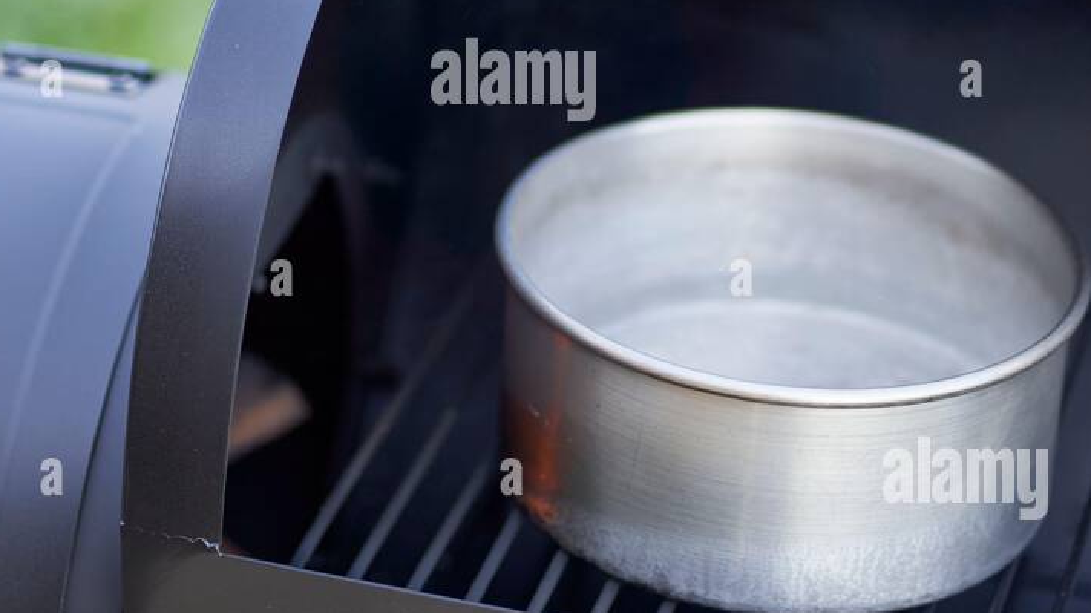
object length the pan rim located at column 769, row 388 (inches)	8
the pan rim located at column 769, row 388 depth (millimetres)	1025
